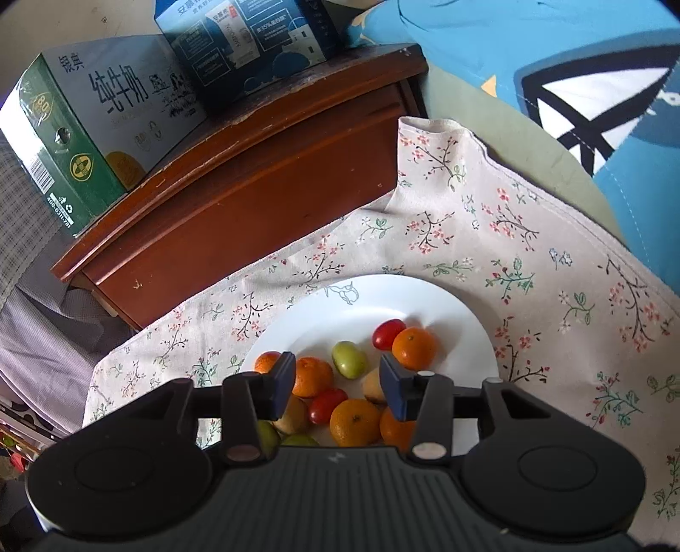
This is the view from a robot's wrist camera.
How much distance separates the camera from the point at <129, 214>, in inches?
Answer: 11 inches
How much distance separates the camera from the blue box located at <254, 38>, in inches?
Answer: 14 inches
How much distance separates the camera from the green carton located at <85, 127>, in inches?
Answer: 8 inches
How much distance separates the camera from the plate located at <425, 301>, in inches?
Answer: 9 inches
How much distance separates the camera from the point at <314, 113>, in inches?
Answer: 10 inches
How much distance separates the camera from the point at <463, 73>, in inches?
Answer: 7 inches
